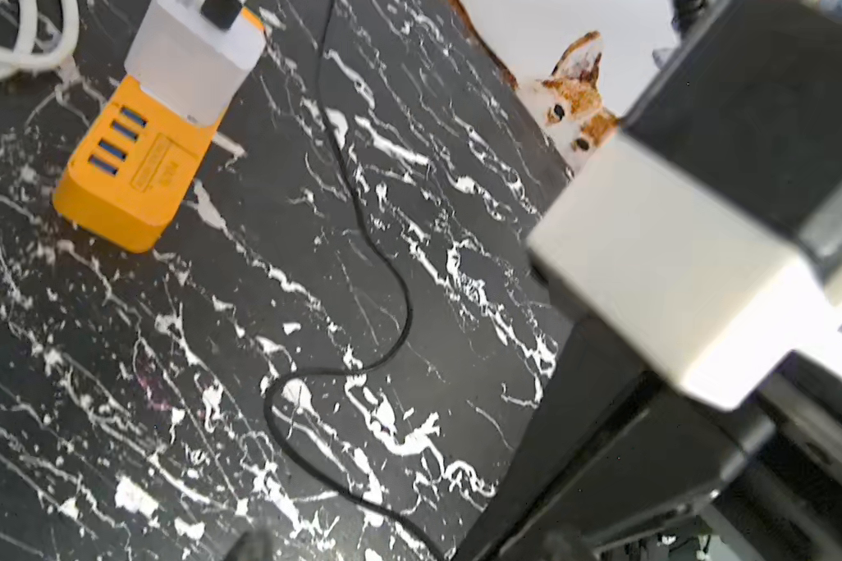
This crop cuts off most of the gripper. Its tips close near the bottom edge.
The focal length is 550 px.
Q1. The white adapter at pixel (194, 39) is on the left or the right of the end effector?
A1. Left, that's it.

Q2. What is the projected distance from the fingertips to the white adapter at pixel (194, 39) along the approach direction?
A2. 8.0 in more.

